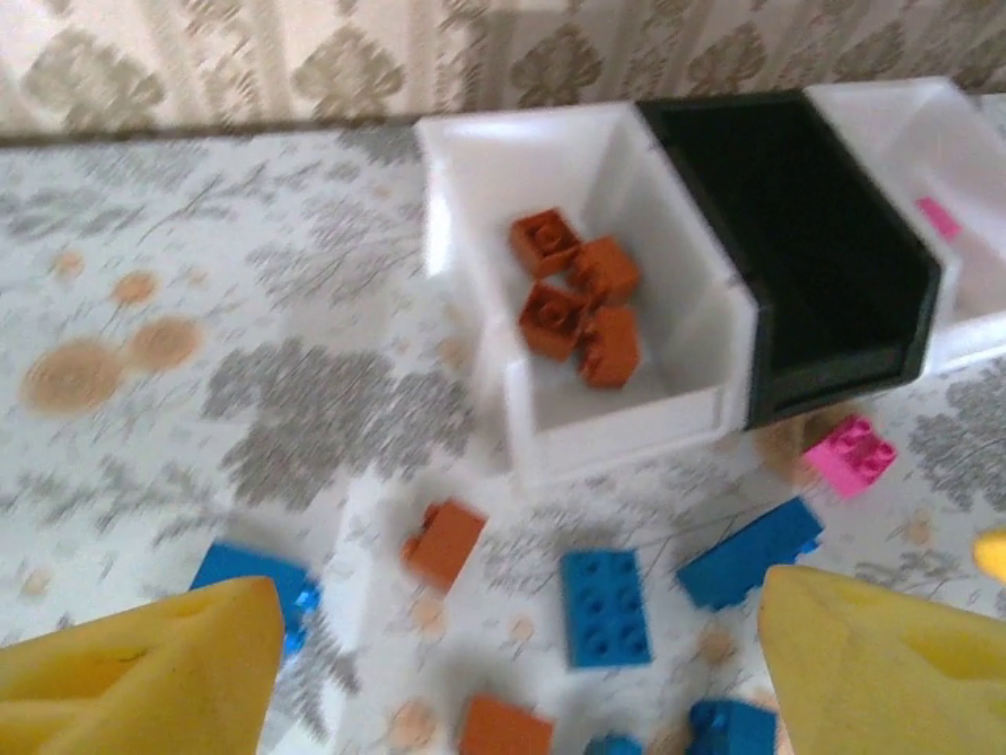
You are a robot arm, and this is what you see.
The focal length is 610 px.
If the blue brick near x=602, y=590's image x-coordinate (increasing rightward) were mistakenly reported using the small reddish-brown plastic lego brick near x=434, y=554's, would the value be too small or too large?
[1] too large [2] too small
Answer: 2
If the camera photo were rotated 180 degrees, which side of the small reddish-brown plastic lego brick near x=434, y=554 would the orange brick near x=609, y=365 appear on: left or right?
[1] right [2] left
Answer: 2
